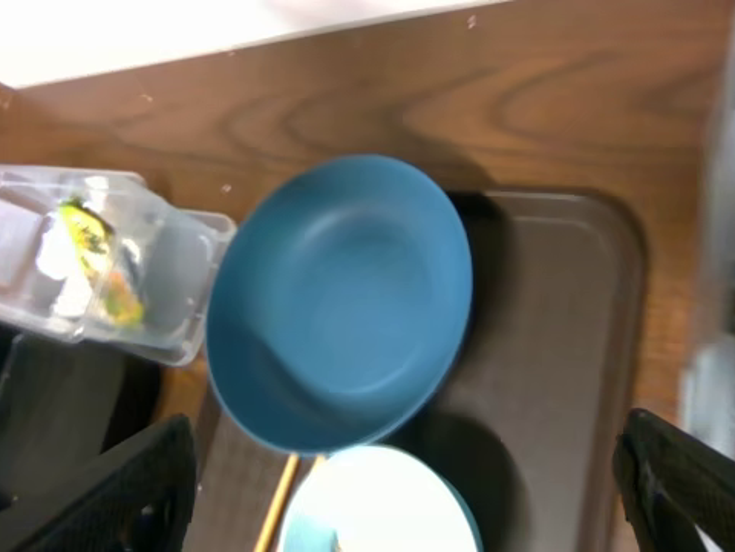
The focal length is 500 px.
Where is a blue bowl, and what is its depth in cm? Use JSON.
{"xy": [339, 305], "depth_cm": 37.1}
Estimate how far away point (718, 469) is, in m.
0.070
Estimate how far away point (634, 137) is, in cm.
31.6
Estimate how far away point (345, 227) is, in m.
0.382
